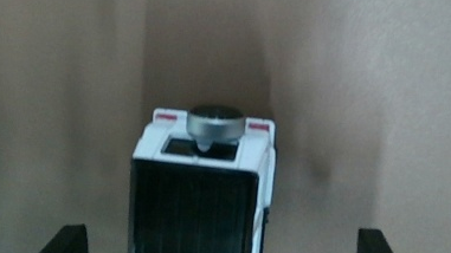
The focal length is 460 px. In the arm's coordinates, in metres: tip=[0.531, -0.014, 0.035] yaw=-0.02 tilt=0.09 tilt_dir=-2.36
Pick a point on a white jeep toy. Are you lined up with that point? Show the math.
White jeep toy: pixel (199, 244)
Where the gripper would land: (227, 240)
Error right in the image ~ -0.008 m
Error up in the image ~ 0.004 m
Image right, in the arm's axes = (cos(yaw), sin(yaw)) = (cos(-0.02), sin(-0.02)) = (1.000, -0.020)
Image up, in the arm's axes = (-sin(yaw), cos(yaw)) = (0.020, 1.000)
Move = error right * image right + error up * image up = -0.008 * (1.000, -0.020) + 0.004 * (0.020, 1.000) = (-0.008, 0.004) m
New position = tip + move = (0.531, -0.014) + (-0.008, 0.004) = (0.523, -0.010) m
Distance to move = sqrt((-0.008)**2 + 0.004**2) = 0.009 m
Lined up (within 0.02 m)? 0.009 < 0.02, so yes
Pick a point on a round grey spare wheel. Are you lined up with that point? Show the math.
Round grey spare wheel: pixel (217, 123)
Where the gripper would land: (227, 240)
Error right in the image ~ -0.003 m
Error up in the image ~ 0.042 m
Image right, in the arm's axes = (cos(yaw), sin(yaw)) = (cos(-0.02), sin(-0.02)) = (1.000, -0.020)
Image up, in the arm's axes = (-sin(yaw), cos(yaw)) = (0.020, 1.000)
Move = error right * image right + error up * image up = -0.003 * (1.000, -0.020) + 0.042 * (0.020, 1.000) = (-0.002, 0.042) m
New position = tip + move = (0.531, -0.014) + (-0.002, 0.042) = (0.529, 0.028) m
Distance to move = sqrt((-0.002)**2 + 0.042**2) = 0.042 m
Lined up (within 0.02 m)? 0.042 >= 0.02, so no
